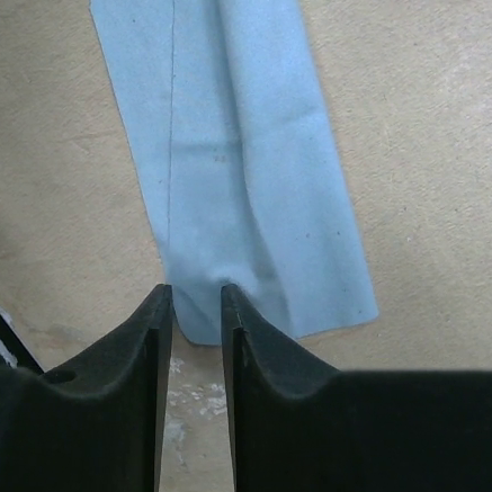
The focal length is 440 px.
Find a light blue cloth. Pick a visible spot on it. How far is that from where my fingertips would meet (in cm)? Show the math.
Where the fingertips would meet: at (196, 294), depth ≈ 15.0 cm
Light blue cloth: at (221, 103), depth ≈ 14.0 cm
Forward = object depth - fingertip depth = 14.0 - 15.0 = -1.0 cm
Right of the fingertips ≈ 0.8 cm
Down from the fingertips ≈ -6.1 cm
Straight-line distance = √(forward² + right² + down²) = √((-1.0)² + 0.8² + (-6.1)²) = 6.2 cm
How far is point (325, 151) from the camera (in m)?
0.14
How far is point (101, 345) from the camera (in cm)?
9.3
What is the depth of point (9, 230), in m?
0.16
